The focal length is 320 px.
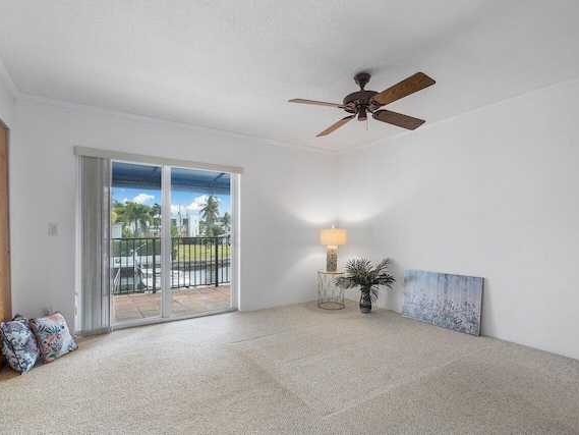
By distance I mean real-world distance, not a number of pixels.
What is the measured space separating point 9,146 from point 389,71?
3.61 meters

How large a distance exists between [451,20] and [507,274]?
8.44 ft

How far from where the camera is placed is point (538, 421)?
198 centimetres

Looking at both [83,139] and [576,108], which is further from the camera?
[83,139]

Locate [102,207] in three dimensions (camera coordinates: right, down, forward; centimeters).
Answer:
(-209, -11, 359)

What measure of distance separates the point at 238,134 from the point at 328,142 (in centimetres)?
137

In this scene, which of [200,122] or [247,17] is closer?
[247,17]

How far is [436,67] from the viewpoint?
2.64 m

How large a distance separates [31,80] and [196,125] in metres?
1.70

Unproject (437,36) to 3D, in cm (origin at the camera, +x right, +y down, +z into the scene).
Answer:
(101, -124, 220)

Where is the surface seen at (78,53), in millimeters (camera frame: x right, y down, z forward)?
(-1603, -1246, 2454)

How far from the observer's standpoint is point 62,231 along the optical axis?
3392mm

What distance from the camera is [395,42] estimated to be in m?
2.27

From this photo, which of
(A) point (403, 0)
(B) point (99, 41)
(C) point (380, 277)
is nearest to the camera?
(A) point (403, 0)

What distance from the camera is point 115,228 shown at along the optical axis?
12.5 feet

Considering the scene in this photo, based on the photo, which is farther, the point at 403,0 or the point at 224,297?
the point at 224,297

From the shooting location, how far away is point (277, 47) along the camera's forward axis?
2.36 meters

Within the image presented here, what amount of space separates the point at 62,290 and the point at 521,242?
4744mm

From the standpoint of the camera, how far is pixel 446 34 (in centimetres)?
218

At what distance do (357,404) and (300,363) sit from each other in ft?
2.43

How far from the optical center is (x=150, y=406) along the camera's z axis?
2144 millimetres

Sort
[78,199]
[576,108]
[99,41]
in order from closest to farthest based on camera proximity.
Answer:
1. [99,41]
2. [576,108]
3. [78,199]

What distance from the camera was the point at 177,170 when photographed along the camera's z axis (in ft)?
13.7
